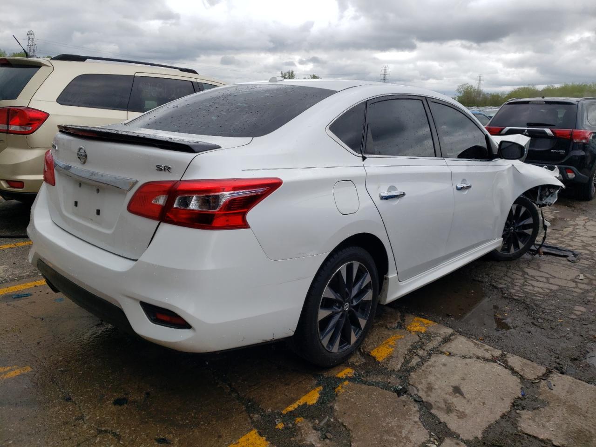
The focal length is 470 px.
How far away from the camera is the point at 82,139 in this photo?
240cm

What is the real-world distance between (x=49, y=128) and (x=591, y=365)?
493 centimetres

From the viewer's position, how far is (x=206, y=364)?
267 cm

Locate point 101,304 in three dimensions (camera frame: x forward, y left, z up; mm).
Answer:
(2191, 925, -380)

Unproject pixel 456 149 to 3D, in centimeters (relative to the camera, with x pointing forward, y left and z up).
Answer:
(358, -122, 57)

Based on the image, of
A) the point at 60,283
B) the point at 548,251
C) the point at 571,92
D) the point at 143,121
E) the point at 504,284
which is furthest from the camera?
the point at 571,92

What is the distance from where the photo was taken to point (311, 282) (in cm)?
231

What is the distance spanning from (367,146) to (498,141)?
7.32ft

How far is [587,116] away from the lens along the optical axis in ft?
25.3

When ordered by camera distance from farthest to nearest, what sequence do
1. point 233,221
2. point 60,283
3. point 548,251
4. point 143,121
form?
point 548,251 > point 143,121 > point 60,283 > point 233,221

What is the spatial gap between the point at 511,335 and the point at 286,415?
72.9 inches

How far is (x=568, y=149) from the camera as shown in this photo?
751 centimetres

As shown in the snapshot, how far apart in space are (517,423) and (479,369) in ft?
1.59

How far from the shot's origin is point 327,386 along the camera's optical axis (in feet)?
8.30

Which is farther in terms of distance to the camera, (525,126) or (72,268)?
(525,126)

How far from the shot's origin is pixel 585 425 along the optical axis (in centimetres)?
234

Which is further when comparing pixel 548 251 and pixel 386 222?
pixel 548 251

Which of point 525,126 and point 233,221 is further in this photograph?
point 525,126

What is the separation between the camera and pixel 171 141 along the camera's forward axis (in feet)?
6.70

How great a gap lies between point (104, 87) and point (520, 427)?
5.02 m

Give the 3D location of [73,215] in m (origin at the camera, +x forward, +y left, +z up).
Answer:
(2.44, 1.17, 0.04)

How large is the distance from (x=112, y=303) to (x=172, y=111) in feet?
4.50

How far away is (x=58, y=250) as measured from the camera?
2395mm
